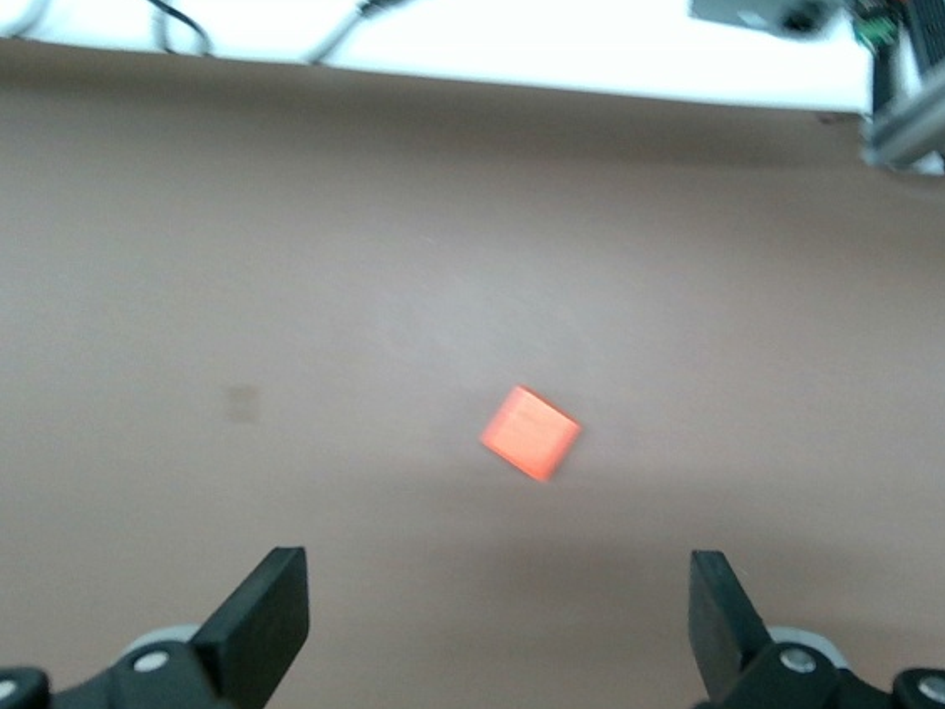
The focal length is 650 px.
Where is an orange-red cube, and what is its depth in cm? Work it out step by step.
Pixel: (526, 433)
Edges: (498, 412), (564, 456)
Size in the image = √((564 − 498)² + (456 − 412)²) = 79 px
True size ≈ 5.6 cm
Depth = focal length × true size ÷ size in the image = 650 × 5.6 ÷ 79 = 46.1 cm
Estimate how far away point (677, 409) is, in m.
0.52
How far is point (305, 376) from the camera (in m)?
0.51
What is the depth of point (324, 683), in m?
0.49
